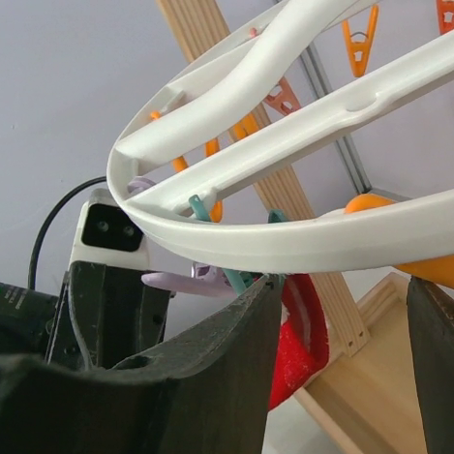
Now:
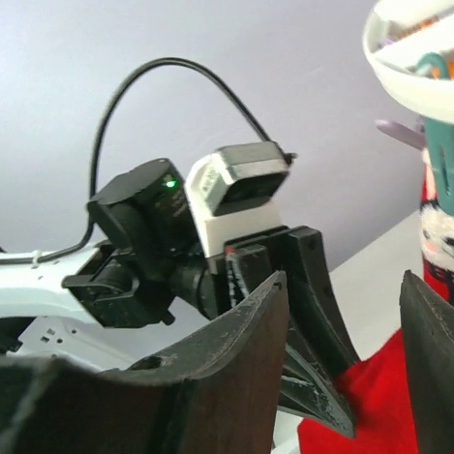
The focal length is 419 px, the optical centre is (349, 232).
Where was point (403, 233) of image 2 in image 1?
hidden
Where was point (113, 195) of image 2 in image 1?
moved
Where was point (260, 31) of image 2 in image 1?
[101, 96]
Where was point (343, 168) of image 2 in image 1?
hidden
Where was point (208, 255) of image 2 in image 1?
out of view
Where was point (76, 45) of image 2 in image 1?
out of view
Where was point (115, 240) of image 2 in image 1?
moved
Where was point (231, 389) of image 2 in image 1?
on the gripper
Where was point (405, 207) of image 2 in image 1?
hidden
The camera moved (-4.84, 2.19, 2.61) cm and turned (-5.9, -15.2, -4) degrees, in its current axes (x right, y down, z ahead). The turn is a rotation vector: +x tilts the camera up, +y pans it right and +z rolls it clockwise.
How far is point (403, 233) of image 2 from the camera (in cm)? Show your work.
Same point in image 1: hidden, so can't triangulate
Depth by eye ~ 82.2 cm
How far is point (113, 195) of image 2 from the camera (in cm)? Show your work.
Same point in image 1: it moved, so can't triangulate
Depth by eye ~ 28.7 cm
